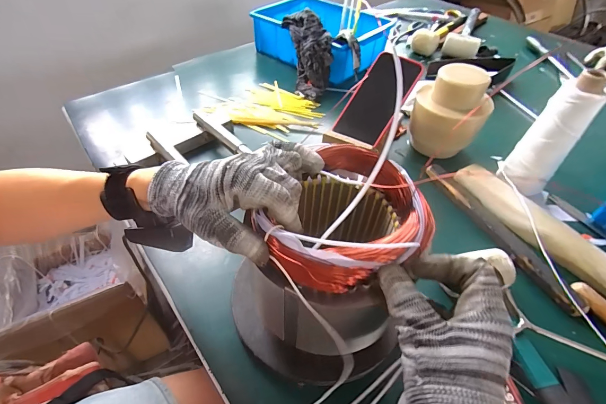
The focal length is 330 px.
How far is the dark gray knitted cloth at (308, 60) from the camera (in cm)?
68.7
